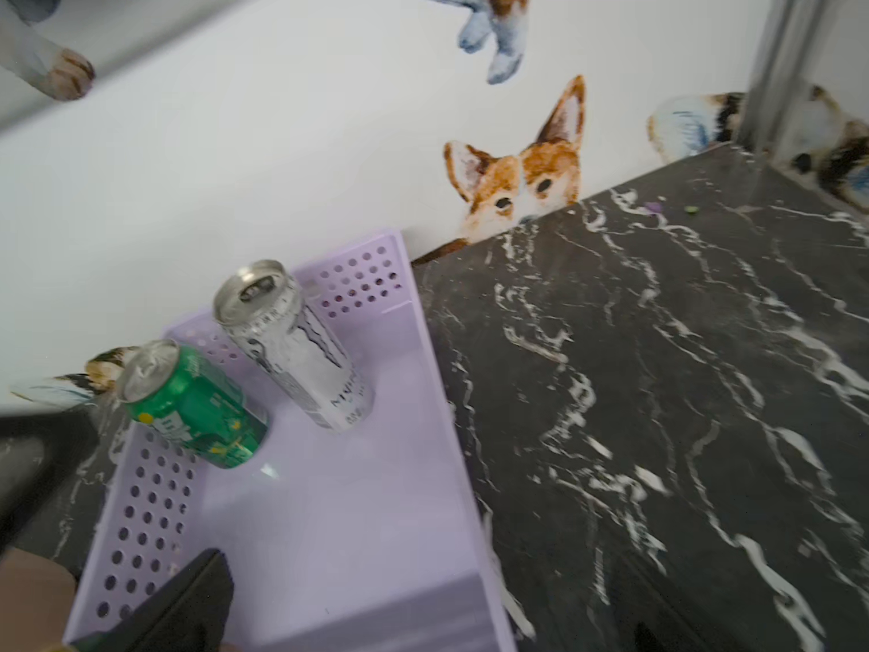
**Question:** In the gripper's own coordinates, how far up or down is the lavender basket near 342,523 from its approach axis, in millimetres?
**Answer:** Down by 160 millimetres.

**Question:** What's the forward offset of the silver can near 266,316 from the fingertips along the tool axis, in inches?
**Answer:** 6.3 inches.

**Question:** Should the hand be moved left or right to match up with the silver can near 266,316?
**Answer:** Left.

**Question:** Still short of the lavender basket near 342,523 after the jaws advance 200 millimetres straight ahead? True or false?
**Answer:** False.

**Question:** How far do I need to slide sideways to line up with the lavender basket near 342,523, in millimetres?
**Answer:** Left by 62 millimetres.

